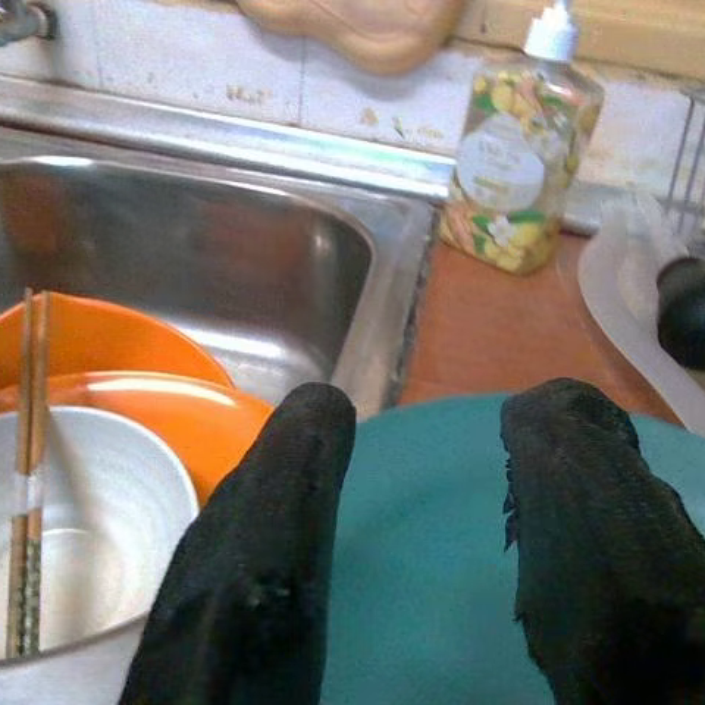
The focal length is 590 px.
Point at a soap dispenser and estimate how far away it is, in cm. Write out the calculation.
Position in the image: (533, 109)
Endpoints: (467, 113), (581, 150)
Size in pixels = √((581 - 467)² + (150 - 113)²) = 120 px
Physical size ≈ 7.7 cm
Distance from the camera = focal length · physical size / size in pixels = 590 · 7.7 / 120 = 37.9 cm
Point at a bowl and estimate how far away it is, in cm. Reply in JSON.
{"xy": [119, 498], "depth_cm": 32.5}
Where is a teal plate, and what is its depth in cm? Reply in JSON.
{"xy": [426, 632], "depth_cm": 17.5}
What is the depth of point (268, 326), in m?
0.50
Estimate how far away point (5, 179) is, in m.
0.46
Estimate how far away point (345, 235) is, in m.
0.43
